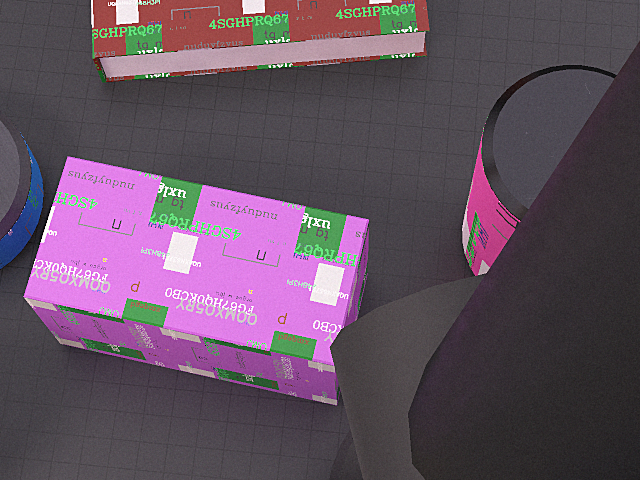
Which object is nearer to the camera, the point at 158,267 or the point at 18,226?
the point at 158,267

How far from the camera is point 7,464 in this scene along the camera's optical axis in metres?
0.61

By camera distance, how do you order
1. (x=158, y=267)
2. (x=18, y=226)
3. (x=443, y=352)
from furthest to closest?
(x=18, y=226), (x=158, y=267), (x=443, y=352)

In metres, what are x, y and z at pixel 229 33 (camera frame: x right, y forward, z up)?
(-0.042, 0.646, 0.097)

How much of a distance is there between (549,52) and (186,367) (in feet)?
0.76

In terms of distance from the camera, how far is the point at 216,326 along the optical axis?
1.802 ft

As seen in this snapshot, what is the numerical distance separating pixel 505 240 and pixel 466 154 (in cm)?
10.3

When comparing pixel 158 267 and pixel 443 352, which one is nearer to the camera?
pixel 443 352

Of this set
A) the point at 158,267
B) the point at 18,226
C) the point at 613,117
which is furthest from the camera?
the point at 18,226

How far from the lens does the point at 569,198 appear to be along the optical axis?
0.836ft

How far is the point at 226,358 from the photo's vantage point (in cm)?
57.6

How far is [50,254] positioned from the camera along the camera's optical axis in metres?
0.56

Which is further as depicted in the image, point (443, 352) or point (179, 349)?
point (179, 349)

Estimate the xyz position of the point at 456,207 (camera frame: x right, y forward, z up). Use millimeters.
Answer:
(64, 644, 15)

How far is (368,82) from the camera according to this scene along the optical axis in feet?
2.19

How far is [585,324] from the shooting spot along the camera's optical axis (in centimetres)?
26.2

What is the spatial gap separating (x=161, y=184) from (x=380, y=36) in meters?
0.14

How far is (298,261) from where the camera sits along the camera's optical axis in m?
0.56

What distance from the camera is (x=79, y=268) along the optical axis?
0.56 m

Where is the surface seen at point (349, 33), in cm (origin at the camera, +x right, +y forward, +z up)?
(1.4, 64.5, 9.7)

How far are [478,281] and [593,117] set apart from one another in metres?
0.17

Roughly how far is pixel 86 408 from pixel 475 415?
0.31 m
